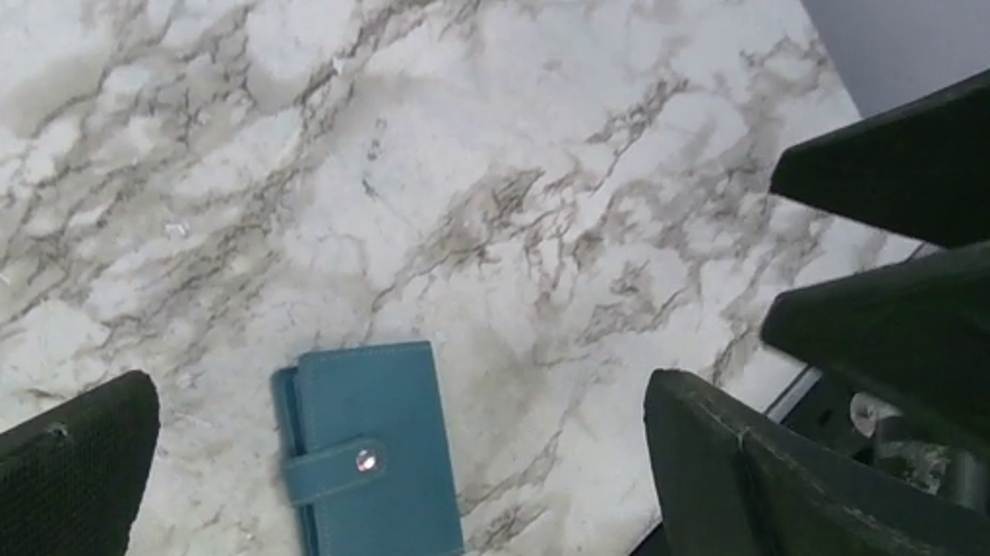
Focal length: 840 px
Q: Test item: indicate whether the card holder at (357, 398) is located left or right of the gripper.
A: left
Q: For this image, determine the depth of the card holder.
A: 388 millimeters
